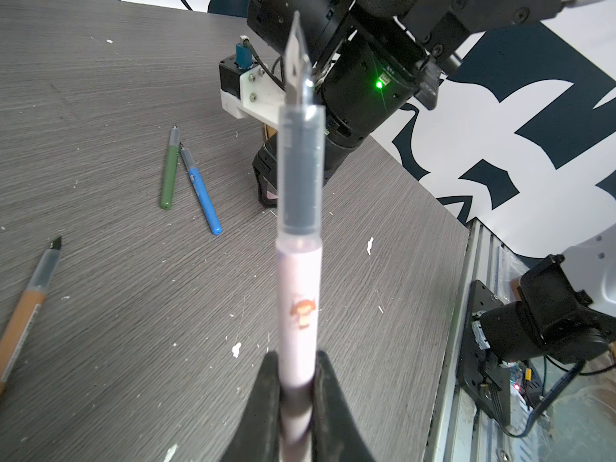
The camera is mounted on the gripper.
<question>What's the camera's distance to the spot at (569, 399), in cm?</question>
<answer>About 42.4 centimeters from the camera.</answer>
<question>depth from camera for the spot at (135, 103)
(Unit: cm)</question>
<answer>30.6 centimeters from the camera.</answer>
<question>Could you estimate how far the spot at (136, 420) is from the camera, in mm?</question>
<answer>About 166 millimeters.</answer>
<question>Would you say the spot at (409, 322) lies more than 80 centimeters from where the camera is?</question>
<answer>No.</answer>
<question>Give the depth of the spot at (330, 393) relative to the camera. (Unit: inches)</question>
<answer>2.9 inches, roughly.</answer>
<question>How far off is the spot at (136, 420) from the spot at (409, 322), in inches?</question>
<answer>Just about 11.9 inches.</answer>
